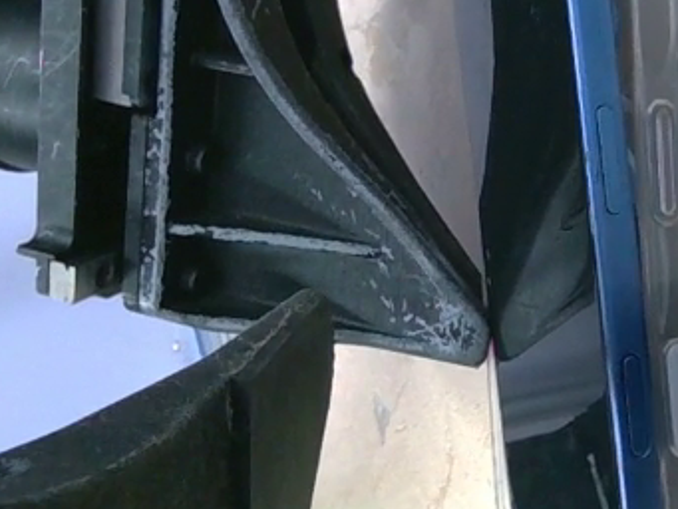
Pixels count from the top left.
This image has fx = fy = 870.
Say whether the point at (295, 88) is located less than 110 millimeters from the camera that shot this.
no
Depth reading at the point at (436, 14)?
around 247 millimeters
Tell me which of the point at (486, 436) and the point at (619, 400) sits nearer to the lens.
the point at (619, 400)
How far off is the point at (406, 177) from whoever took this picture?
around 212 millimeters
